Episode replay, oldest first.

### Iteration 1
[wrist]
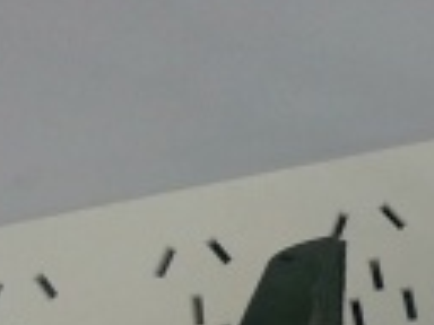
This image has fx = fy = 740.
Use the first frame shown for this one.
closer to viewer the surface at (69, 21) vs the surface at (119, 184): The surface at (119, 184).

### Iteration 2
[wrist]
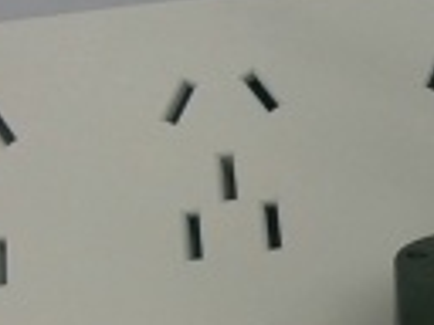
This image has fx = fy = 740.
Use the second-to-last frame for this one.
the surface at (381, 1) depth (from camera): 0.241 m.

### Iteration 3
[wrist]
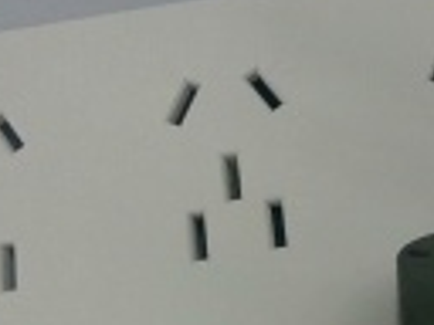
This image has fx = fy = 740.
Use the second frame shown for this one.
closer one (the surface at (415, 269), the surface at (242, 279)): The surface at (415, 269).

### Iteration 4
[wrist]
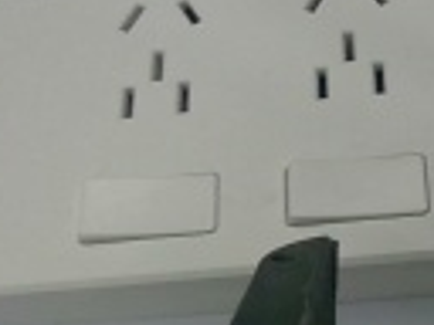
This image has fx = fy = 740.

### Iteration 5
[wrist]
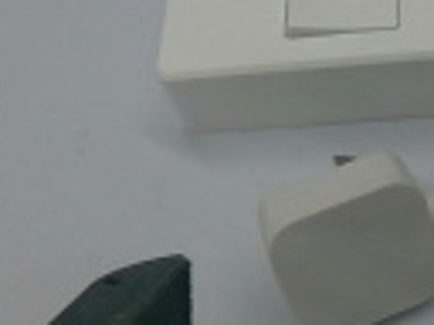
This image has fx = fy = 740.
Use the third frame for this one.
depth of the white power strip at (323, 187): 0.118 m.

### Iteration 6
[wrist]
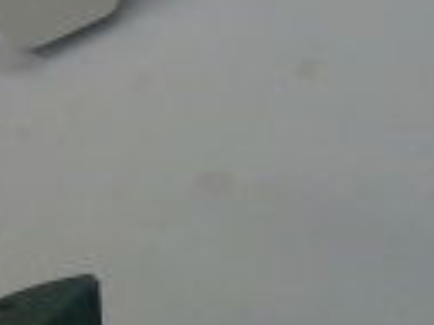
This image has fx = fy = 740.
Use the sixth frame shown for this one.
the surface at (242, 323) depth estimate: 0.167 m.
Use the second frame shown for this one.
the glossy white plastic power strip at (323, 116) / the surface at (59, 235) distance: 0.047 m.
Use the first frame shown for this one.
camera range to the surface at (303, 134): 0.225 m.
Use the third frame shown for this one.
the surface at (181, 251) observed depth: 0.120 m.
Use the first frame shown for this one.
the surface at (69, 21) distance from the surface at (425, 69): 0.119 m.
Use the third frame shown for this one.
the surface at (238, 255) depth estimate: 0.117 m.
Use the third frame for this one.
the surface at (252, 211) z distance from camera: 0.119 m.
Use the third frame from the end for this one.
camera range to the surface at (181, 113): 0.173 m.
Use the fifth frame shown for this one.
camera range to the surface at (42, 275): 0.207 m.
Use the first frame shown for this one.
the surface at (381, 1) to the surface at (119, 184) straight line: 0.101 m.
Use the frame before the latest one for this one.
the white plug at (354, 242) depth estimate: 0.152 m.
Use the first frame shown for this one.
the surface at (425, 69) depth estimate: 0.225 m.
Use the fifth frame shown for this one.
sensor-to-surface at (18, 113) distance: 0.242 m.
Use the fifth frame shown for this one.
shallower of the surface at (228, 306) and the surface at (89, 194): The surface at (228, 306).
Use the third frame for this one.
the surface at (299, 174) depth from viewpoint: 0.120 m.
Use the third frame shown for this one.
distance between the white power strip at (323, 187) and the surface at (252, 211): 0.012 m.
